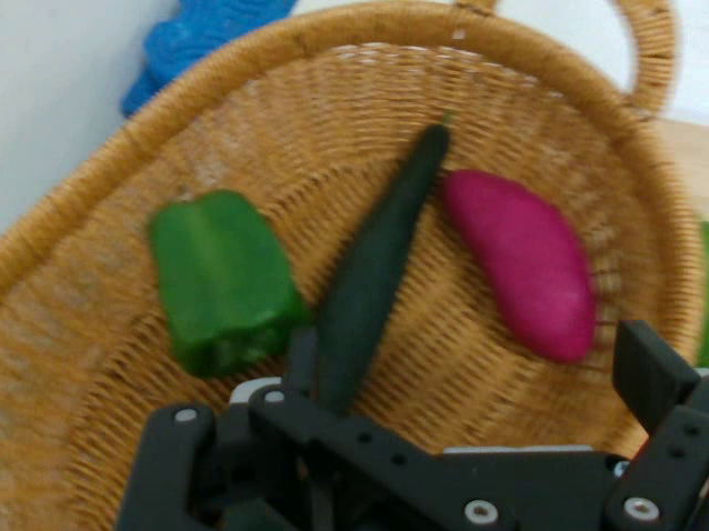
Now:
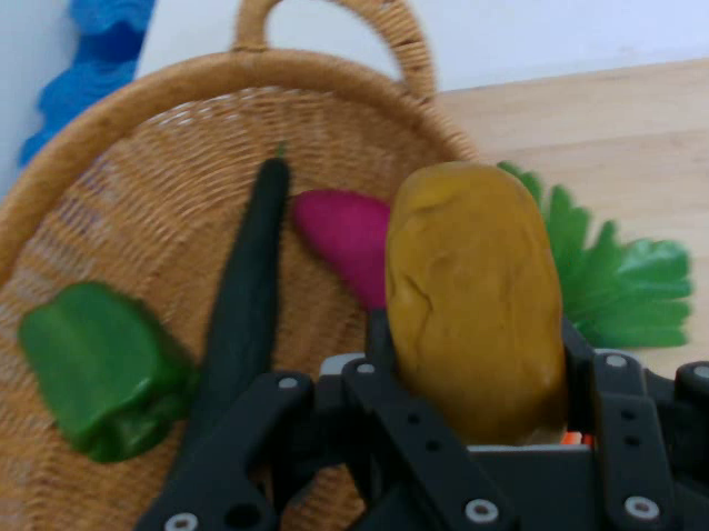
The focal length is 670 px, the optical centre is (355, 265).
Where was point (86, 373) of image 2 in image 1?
[216, 284]
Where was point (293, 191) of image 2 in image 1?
[446, 164]
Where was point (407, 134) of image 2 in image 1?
[602, 147]
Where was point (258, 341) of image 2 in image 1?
[385, 306]
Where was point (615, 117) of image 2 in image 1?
out of view
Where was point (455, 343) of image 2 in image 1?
out of view
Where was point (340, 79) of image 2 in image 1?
[554, 68]
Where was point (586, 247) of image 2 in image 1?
out of view
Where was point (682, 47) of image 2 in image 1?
out of view
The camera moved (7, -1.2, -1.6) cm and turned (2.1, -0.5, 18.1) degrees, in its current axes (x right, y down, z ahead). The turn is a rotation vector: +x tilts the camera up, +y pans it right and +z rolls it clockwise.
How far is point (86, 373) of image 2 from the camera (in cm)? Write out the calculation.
Match in image 1: (216, 284)
Lens distortion: small
Without the rotation = (216, 284) rotated by (-2.1, 0.5, -18.1) degrees = (238, 350)
Shift in x = 238 - 86 = 152 px
Pixels from centre = 238 - 355 = -117 px
Depth = (focal length * move right - pixels from centre * move ahead) / shift = (670 * 7 - (-117) * (-1.6)) / 152 = (4690 - 187.2) / 152 = 4502.8 / 152 = 29.6 cm
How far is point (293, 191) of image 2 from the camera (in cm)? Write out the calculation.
Match in image 1: (446, 164)
Lens distortion: small
Without the rotation = (446, 164) rotated by (-2.1, 0.5, -18.1) degrees = (419, 164)
Shift in x = 419 - 293 = 126 px
Pixels from centre = 419 - 355 = 64 px
Depth = (focal length * move right - pixels from centre * move ahead) / shift = (670 * 7 - 64 * (-1.6)) / 126 = (4690 - (-102.4)) / 126 = 4792.4 / 126 = 38.0 cm
